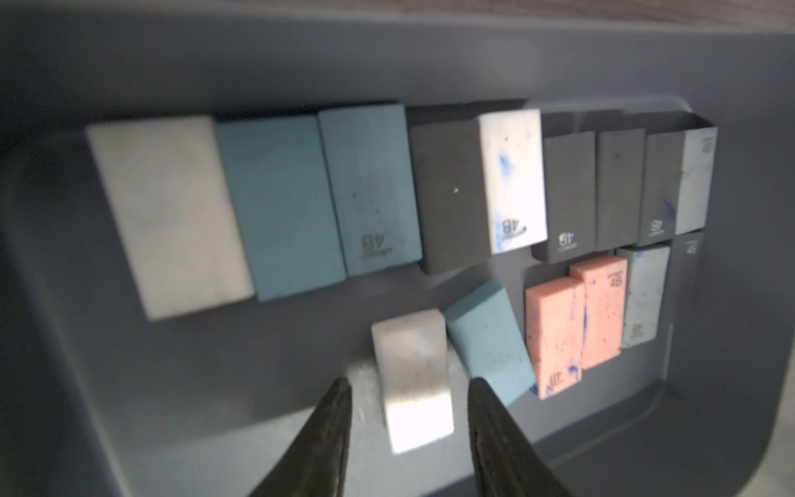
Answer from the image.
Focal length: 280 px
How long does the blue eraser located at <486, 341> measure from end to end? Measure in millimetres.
45 mm
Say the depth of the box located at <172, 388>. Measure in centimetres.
8.4 cm
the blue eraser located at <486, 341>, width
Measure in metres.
0.026 m
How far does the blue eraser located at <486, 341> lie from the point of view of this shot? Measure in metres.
0.101 m
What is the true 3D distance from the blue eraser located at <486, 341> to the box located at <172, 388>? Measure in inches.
4.0 in
